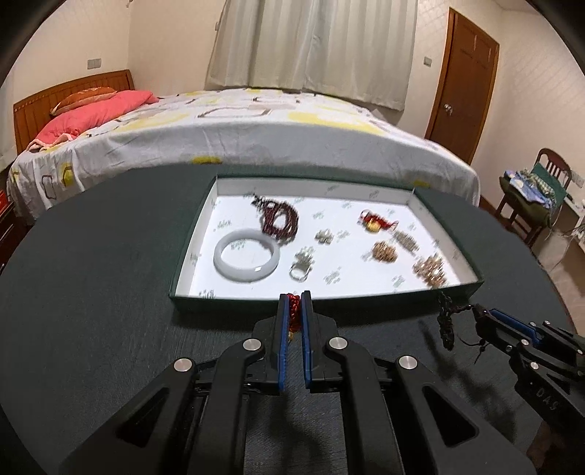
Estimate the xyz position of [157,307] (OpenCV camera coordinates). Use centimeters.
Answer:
(-12.8, 5.8, 17.4)

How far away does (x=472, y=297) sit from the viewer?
0.22 meters

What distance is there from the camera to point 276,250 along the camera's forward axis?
231 millimetres

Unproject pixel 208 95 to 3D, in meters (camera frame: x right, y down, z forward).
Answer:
(-0.568, -0.975, 1.145)

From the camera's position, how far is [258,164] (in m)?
0.49

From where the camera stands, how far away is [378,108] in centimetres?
159.8

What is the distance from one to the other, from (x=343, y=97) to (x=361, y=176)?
1453mm

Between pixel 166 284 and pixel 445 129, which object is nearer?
pixel 166 284

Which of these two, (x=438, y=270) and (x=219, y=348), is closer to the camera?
(x=219, y=348)

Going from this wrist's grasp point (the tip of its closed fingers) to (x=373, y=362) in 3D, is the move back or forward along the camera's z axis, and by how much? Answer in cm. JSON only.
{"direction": "back", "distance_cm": 6.5}

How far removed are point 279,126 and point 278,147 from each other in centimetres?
5.0

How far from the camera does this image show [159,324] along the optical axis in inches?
6.35

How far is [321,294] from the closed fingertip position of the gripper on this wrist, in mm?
81

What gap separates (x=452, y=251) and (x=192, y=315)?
1.050 ft

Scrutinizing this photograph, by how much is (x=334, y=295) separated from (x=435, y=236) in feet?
0.66

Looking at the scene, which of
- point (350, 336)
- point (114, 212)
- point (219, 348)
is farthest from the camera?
point (114, 212)

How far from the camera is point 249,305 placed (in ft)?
0.51

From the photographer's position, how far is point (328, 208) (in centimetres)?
31.9

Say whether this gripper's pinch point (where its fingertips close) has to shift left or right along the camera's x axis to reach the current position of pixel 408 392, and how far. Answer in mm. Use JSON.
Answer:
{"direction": "right", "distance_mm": 34}

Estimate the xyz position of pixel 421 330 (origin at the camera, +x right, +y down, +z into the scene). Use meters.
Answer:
(0.123, 0.085, 0.183)

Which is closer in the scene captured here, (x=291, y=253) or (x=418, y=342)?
(x=418, y=342)

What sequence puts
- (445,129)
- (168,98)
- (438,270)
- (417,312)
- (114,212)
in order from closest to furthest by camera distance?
(417,312)
(438,270)
(114,212)
(168,98)
(445,129)

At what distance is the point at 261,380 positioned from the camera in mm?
65

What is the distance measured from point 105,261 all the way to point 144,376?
0.526 ft

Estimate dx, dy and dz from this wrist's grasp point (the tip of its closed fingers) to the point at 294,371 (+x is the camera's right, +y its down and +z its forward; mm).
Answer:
(0, 61, 20)

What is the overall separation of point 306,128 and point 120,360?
0.53 m

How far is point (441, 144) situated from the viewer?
69.65 inches
